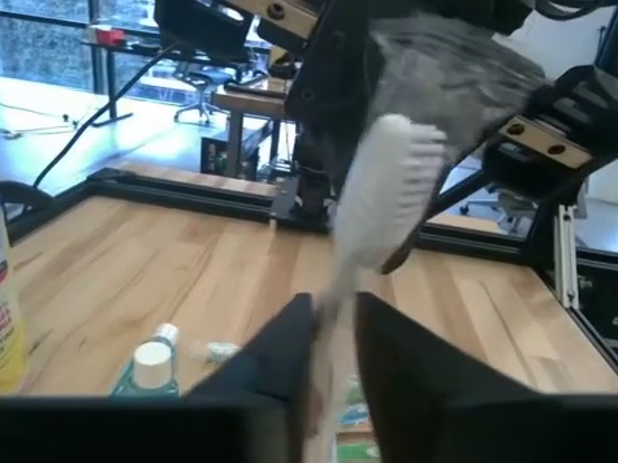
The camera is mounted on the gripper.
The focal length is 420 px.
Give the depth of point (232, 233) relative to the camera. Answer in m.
0.63 meters.
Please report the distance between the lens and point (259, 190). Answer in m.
0.79 meters.
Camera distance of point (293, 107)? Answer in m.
0.16 meters.
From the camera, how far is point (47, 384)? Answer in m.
0.34 meters.
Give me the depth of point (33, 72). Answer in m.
4.50 meters.
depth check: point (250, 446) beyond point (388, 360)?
No.
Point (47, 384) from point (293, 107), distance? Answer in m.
0.32 meters.
